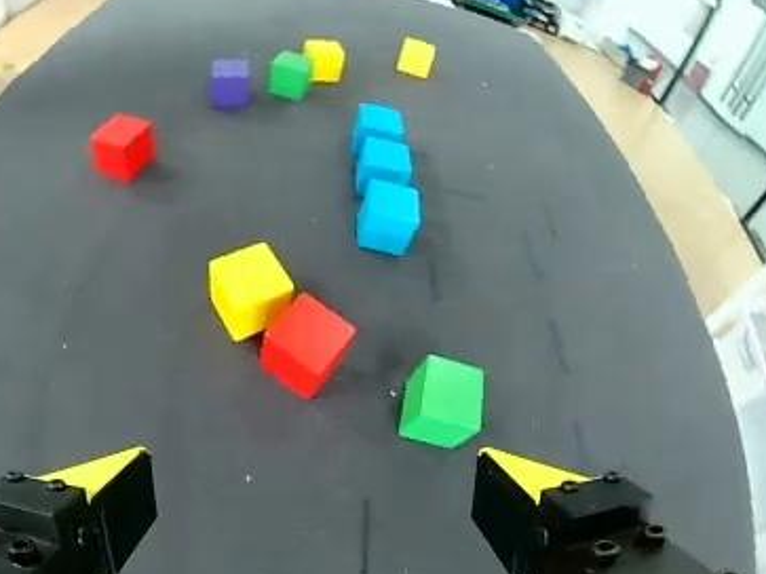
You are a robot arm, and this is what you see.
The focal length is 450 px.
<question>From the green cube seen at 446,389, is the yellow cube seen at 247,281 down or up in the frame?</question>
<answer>Up.</answer>
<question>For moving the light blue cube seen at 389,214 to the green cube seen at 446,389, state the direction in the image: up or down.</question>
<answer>Down.</answer>
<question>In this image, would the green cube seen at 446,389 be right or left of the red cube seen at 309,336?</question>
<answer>Right.</answer>
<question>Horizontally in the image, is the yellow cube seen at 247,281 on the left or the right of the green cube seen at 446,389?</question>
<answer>Left.</answer>
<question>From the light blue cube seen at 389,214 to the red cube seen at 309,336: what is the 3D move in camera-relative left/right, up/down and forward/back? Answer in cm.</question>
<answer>Left by 4.2 cm / down by 6.4 cm / back by 5.6 cm.</answer>
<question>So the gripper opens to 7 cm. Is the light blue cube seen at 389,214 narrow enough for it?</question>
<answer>Yep.</answer>
